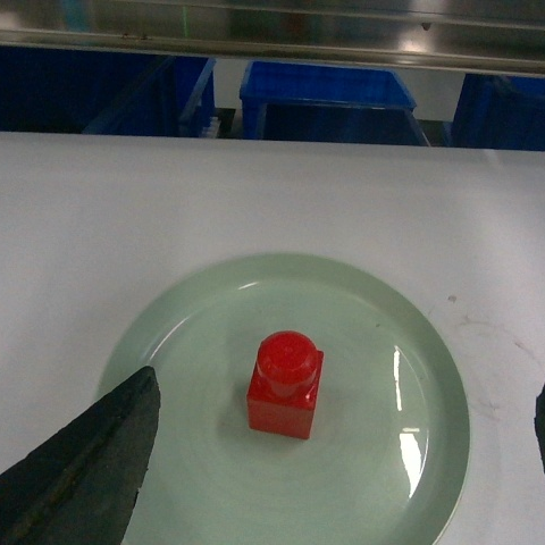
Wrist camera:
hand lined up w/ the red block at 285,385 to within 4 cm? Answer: No
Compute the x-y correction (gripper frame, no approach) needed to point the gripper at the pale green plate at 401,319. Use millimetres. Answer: Right by 44 mm / down by 86 mm
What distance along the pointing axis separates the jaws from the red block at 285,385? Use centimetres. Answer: Roughly 7.0 cm
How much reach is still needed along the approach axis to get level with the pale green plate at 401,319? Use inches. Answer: Roughly 5.8 in
